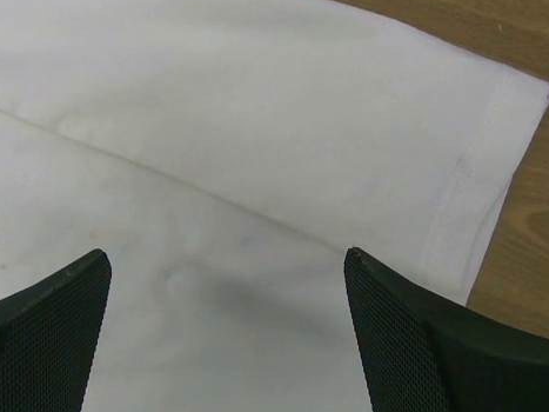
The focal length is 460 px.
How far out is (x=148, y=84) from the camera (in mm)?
203

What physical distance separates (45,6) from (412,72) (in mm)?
167

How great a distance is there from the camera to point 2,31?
20.0 cm

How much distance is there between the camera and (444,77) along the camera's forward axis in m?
0.203

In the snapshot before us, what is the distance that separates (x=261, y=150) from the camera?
20.6 cm

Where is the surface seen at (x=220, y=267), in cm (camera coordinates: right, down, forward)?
(-2.5, 2.8, 20.8)

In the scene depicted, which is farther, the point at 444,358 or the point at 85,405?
the point at 85,405

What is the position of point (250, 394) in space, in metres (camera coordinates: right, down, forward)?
(-0.011, 0.086, 0.212)

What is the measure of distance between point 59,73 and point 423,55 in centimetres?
16.2

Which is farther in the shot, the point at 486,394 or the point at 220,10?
the point at 220,10

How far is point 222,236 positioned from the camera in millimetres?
208

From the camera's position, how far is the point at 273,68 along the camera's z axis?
0.204 m

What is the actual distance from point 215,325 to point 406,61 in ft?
0.473

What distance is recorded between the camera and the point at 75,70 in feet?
0.662

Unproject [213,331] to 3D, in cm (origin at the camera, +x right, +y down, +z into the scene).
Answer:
(-2.8, 5.7, 21.0)

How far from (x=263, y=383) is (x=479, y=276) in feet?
0.354

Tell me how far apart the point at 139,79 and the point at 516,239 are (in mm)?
183

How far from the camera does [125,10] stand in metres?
0.201

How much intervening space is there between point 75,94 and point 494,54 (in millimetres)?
187

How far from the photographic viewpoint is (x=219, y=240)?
0.682 ft

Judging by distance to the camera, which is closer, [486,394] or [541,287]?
[486,394]
